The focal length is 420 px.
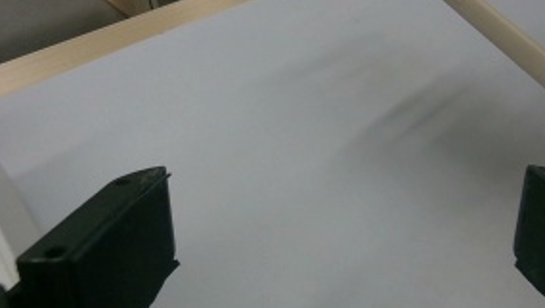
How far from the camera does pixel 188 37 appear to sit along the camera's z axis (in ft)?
1.33

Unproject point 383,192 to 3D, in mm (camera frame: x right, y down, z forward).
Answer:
(69, 24, 253)

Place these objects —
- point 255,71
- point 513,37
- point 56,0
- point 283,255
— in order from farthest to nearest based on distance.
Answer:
point 56,0, point 255,71, point 283,255, point 513,37

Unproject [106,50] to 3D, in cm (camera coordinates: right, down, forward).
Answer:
(-16.9, -10.6, 44.1)

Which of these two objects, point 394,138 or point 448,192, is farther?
point 394,138

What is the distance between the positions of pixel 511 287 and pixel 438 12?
1.004 ft

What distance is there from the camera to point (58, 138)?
0.31 meters

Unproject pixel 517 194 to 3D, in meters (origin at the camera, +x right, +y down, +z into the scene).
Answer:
(0.152, 0.025, 0.244)

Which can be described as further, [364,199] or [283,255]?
[364,199]

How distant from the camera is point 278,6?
0.44 meters

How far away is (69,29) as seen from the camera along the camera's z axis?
1.90 m

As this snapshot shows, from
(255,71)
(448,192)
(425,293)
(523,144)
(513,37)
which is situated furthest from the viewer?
(255,71)

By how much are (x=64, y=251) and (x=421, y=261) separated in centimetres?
19.3

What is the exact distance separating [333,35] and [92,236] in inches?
14.09

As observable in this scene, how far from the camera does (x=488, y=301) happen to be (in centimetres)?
19.8

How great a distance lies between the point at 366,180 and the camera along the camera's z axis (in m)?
0.26

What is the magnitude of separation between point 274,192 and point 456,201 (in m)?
0.11

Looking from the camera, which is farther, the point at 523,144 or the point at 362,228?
the point at 523,144

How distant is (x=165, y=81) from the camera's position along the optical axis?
35.5 cm

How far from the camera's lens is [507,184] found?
0.821ft

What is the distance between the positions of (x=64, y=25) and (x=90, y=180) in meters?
1.93

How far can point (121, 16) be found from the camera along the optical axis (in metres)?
1.95

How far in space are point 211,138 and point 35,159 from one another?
11.8 cm
